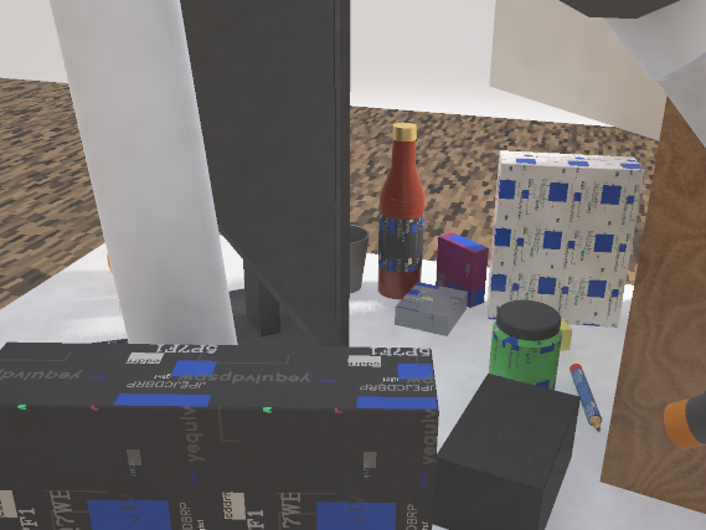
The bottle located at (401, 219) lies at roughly 974 mm from the camera.
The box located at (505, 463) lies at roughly 601 mm from the camera.
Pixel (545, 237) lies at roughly 915 mm from the camera.
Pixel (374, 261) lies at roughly 1138 mm from the camera.
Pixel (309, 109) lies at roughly 617 mm from the camera.
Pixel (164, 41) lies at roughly 405 mm from the camera.
